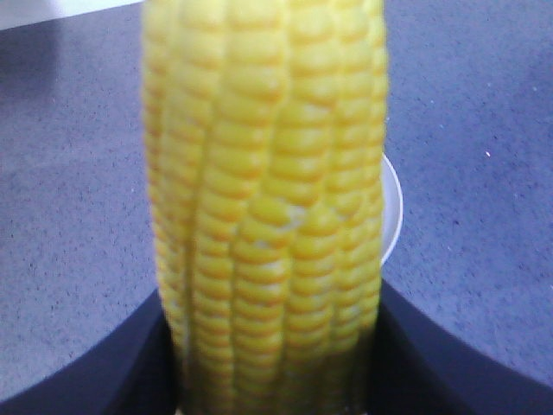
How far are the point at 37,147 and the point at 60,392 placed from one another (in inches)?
21.54

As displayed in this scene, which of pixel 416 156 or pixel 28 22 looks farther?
pixel 28 22

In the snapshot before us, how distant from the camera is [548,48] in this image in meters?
0.500

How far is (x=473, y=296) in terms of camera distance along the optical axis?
394mm

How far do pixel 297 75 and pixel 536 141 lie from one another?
0.474 m

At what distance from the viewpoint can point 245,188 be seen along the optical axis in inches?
3.02

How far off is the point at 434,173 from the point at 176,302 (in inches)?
16.32

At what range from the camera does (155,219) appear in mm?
88

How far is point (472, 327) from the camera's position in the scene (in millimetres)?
383

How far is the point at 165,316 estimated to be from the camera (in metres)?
0.096

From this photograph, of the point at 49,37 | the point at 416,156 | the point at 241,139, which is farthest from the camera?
the point at 49,37

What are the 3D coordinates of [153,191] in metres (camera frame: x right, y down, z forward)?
(-0.022, 0.000, 0.086)

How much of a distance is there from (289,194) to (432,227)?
388mm

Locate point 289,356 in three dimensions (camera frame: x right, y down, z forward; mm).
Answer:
(5, 35, 90)

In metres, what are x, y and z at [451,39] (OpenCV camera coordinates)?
(0.228, -0.184, 0.527)

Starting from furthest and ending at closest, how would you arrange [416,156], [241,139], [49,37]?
[49,37] > [416,156] > [241,139]

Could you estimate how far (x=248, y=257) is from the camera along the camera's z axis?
3.18 inches

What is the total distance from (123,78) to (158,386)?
552mm

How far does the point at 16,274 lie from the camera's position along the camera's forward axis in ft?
1.547

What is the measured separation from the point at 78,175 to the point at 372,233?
0.496 meters

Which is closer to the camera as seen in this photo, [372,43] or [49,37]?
[372,43]

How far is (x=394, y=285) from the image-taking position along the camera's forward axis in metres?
0.408
